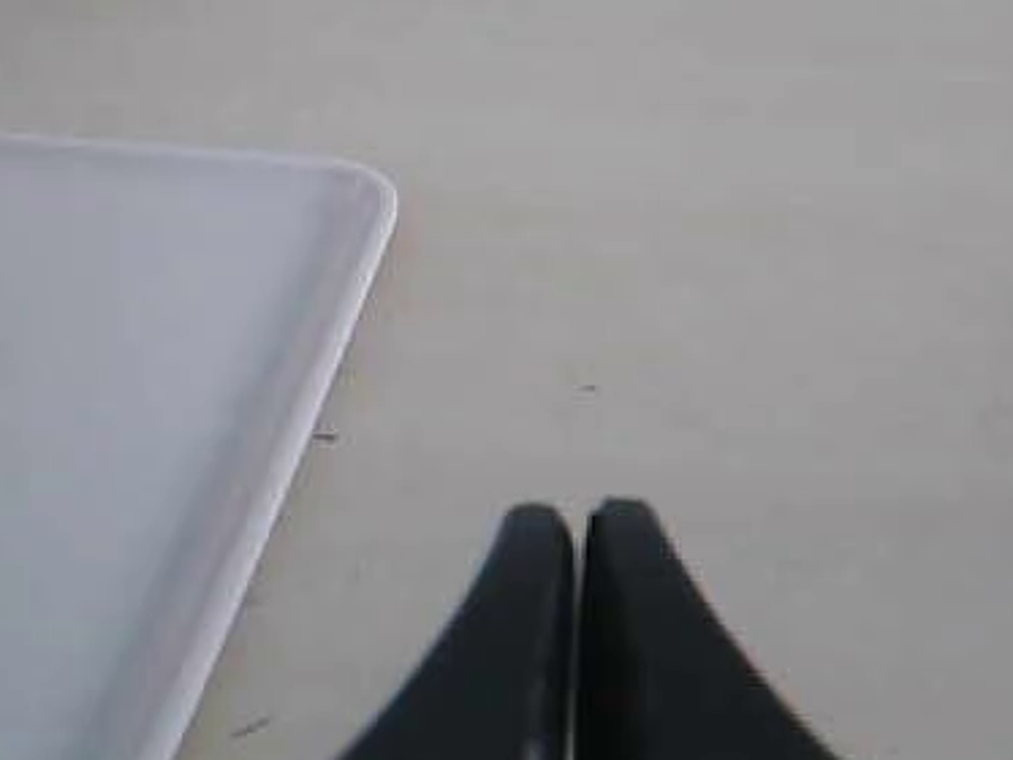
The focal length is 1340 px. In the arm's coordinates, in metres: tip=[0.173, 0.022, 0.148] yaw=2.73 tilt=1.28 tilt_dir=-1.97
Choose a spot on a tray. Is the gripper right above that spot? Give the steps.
Tray: pixel (1, 465)
Going straight down, the gripper lands: below the image
Offset right in the image ~ -0.162 m
Offset up in the image ~ 0.182 m
Image right, in the arm's axes = (cos(yaw), sin(yaw)) = (cos(2.73), sin(2.73)) = (-0.916, 0.400)
Image up, in the arm's axes = (-sin(yaw), cos(yaw)) = (-0.400, -0.916)
Move = offset right * image right + offset up * image up = -0.162 * (-0.916, 0.400) + 0.182 * (-0.400, -0.916) = (0.076, -0.232) m
New position = tip + move = (0.173, 0.022) + (0.076, -0.232) = (0.249, -0.210) m
Distance to move = sqrt(0.076**2 + (-0.232)**2) = 0.244 m
Lined up (within 0.02 m)? 0.244 >= 0.02, so no
